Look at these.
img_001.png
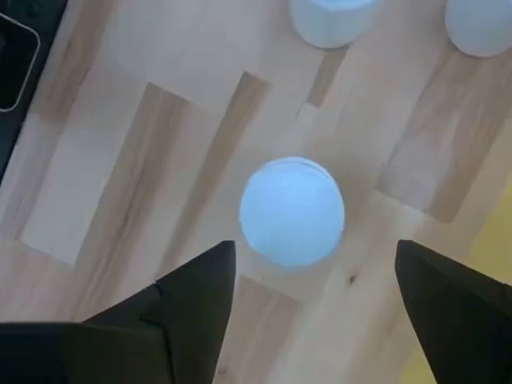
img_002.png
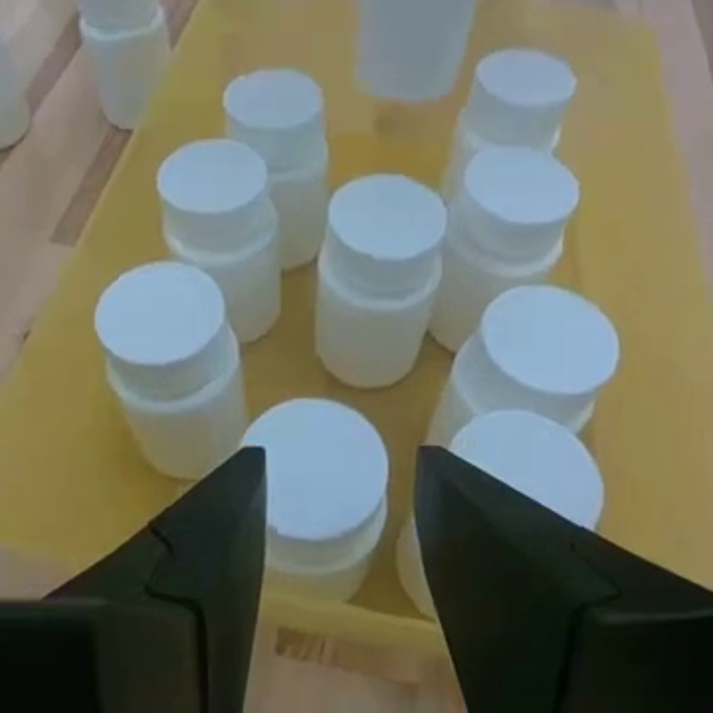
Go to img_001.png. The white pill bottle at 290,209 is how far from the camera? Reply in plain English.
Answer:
The white pill bottle at 290,209 lies at roughly 11.7cm from the camera.
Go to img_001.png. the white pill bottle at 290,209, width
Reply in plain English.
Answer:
The white pill bottle at 290,209 is approximately 3.6cm in width.
